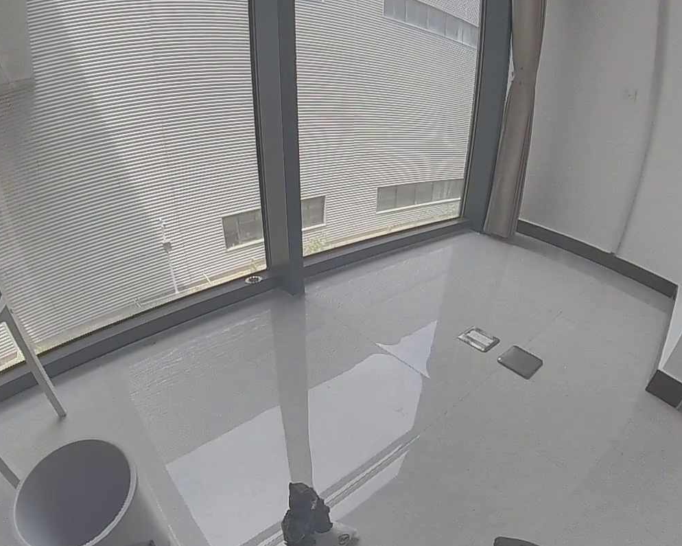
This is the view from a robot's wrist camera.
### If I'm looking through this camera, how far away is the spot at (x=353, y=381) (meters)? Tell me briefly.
I'd estimate 0.98 m.

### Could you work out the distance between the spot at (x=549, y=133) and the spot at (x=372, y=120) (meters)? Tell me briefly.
Close to 1.26 m.

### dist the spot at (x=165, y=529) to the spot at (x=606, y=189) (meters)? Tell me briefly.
Best guess: 2.65 m.

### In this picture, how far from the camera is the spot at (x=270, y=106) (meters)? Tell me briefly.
The spot at (x=270, y=106) sits about 1.22 m away.

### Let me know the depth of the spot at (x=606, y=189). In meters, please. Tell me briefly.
Its depth is about 1.93 m.

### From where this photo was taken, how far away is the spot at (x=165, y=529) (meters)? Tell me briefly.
I'd say 0.54 m.

